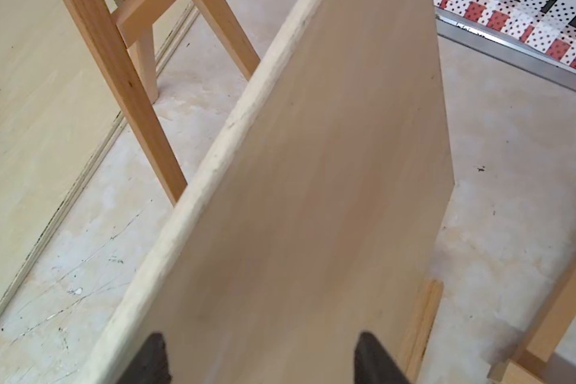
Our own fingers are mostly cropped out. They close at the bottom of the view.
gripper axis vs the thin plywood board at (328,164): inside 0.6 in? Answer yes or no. no
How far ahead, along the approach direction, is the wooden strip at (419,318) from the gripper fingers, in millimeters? Roughly 176 mm ahead of the tips.
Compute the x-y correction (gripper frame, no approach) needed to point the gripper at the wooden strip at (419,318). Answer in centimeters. Move the gripper 13.9 cm right and 19.4 cm down.
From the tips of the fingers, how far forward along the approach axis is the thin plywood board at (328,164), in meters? That'd be 0.079 m.
